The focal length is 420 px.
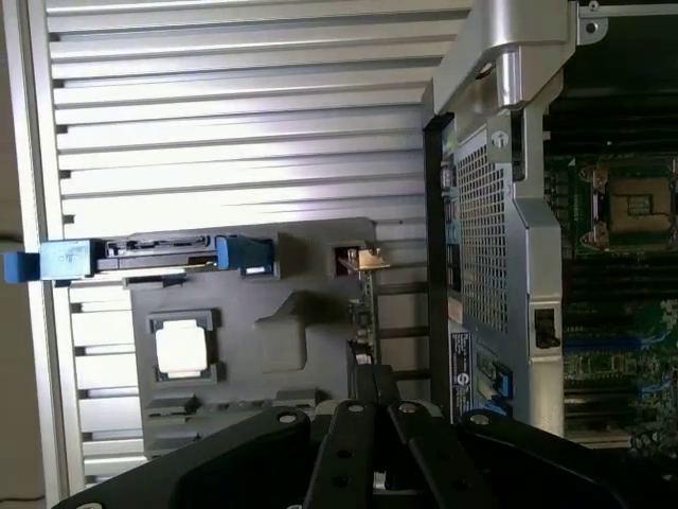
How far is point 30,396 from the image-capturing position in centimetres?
120.1

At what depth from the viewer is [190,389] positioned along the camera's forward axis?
1.181 feet

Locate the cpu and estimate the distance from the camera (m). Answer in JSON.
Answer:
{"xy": [182, 347], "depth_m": 0.344}

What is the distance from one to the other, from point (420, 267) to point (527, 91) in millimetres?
189

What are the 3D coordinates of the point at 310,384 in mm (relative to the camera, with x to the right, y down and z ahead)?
(-24, 108, 361)

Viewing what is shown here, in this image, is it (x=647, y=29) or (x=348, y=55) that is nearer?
(x=647, y=29)

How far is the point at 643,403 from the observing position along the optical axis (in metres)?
0.358

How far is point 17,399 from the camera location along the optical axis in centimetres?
120.2

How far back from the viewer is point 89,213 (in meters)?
0.363

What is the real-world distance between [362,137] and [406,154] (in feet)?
0.132

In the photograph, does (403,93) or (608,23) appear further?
(403,93)

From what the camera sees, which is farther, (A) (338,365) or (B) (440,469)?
(A) (338,365)

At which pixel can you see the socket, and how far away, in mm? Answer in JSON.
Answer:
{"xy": [636, 207], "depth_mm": 349}

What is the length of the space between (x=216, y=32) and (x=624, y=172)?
0.368 metres

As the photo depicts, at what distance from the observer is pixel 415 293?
0.367 metres

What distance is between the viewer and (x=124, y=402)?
369 mm

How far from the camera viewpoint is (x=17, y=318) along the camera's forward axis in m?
1.193

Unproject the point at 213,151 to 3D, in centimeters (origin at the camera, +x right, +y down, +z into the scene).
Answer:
(-10.8, -9.4, 36.1)

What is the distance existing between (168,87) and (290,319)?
0.255 metres
